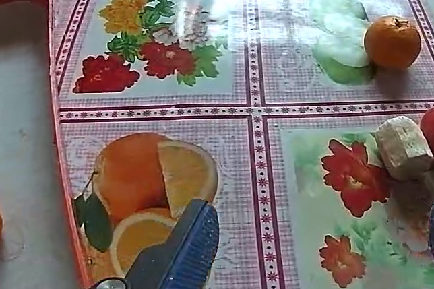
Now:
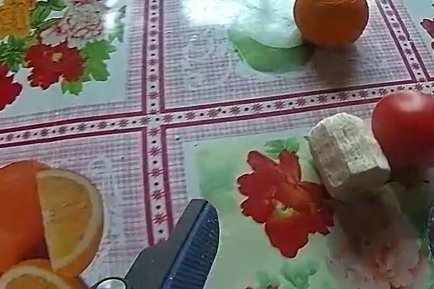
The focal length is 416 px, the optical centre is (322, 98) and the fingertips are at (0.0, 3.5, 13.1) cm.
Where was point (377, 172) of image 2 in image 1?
[425, 159]
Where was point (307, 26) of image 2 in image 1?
[375, 53]
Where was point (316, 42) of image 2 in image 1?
[381, 65]
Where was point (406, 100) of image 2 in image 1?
out of view
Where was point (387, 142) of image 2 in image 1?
[431, 141]
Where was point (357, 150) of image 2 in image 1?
[412, 142]
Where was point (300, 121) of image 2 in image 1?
[367, 121]
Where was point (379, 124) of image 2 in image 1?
[426, 129]
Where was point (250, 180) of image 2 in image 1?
[330, 160]
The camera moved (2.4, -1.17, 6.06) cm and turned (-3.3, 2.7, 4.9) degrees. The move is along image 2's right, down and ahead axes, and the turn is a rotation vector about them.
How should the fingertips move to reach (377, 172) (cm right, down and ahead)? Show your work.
In image 1: (425, 159)
Lens distortion: small
Without the rotation = (425, 159) rotated by (3.3, -2.7, -4.9) degrees = (408, 126)
Parallax in y = 126 - 172 = -46 px
Pixels from centre = 126 - 98 = 28 px
Depth = (focal length * move down - pixels from centre * move ahead) / parallax = (416 * (-1.17) - 28 * 6.06) / (-46) = (-486.72 - 169.68) / (-46) = -656.4 / (-46) = 14.3 cm
Right of the camera = (x - centre x) * depth / focal length = (377 - 322) * 14.3 / 416 = 1.9 cm
Down from the camera = (y - centre y) * depth / focal length = (172 - 98) * 14.3 / 416 = 2.5 cm
Offset = (right, down, depth) - fingertips = (1.9, 2.5, 14.3) - (0.0, 3.5, 13.1) = (1.9, -1.0, 1.2) cm
Between the fingers? maybe
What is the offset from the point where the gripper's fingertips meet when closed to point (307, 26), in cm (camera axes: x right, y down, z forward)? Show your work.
In image 1: (375, 53)
Lens distortion: small
Without the rotation = (375, 53) rotated by (3.3, -2.7, -4.9) degrees = (350, 25)
Parallax in x = 350 - 307 = 43 px
Pixels from centre = 350 - 322 = 28 px
Depth = (focal length * move right - pixels from centre * move ahead) / parallax = (416 * 2.4 - 28 * 6.06) / 43 = (998.4 - 169.68) / 43 = 828.72 / 43 = 19.3 cm
Right of the camera = (x - centre x) * depth / focal length = (307 - 322) * 19.3 / 416 = -0.7 cm
Down from the camera = (y - centre y) * depth / focal length = (26 - 98) * 19.3 / 416 = -3.3 cm
Offset = (right, down, depth) - fingertips = (-0.7, -3.3, 19.3) - (0.0, 3.5, 13.1) = (-0.7, -6.8, 6.2) cm
Between the fingers? no
